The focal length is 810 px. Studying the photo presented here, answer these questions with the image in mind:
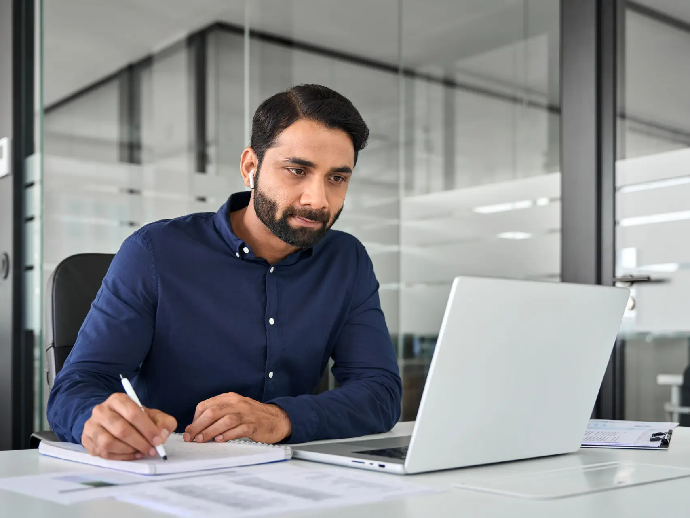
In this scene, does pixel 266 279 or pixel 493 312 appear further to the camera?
pixel 266 279

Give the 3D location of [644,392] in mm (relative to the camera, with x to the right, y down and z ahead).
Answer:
(903, 402, 2445)

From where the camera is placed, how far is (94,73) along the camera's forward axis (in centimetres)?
321

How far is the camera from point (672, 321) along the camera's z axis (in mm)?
2379

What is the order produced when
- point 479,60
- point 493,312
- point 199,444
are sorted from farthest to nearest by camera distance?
point 479,60
point 199,444
point 493,312

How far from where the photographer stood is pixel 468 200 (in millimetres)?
3118

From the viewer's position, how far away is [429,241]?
332cm

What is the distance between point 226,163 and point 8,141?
899 millimetres

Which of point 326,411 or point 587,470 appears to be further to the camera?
point 326,411

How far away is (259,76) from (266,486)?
111 inches

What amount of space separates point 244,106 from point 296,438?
2382mm

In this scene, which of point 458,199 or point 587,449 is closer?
point 587,449

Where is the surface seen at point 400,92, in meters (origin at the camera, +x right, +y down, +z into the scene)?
(0.24, -0.73, 3.53)

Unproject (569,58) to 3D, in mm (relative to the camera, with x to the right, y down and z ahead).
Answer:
(696, -619, 2513)

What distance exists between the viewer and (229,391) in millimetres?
1531

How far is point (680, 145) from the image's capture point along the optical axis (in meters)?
2.41

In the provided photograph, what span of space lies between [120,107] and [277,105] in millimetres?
1803

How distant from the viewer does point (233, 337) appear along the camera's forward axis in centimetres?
157

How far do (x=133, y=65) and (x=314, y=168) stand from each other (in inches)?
78.5

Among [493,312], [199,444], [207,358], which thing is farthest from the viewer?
[207,358]

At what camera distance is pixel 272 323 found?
1590 mm

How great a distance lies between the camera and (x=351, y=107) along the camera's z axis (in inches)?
64.2

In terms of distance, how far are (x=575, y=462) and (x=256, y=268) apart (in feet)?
2.50
